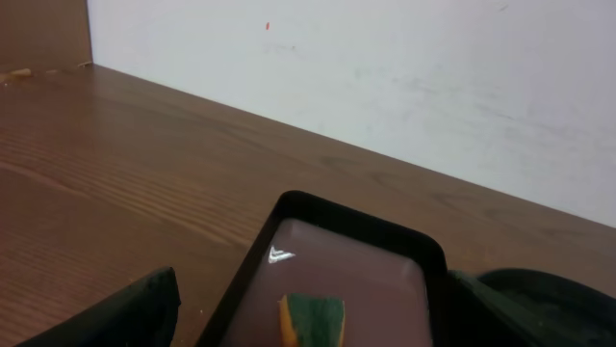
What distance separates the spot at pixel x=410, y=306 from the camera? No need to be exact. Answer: 31cm
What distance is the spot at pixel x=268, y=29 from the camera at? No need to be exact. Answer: 54cm
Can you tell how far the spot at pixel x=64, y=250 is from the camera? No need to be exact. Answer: 27cm
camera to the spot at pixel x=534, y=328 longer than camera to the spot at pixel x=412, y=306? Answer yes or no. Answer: no
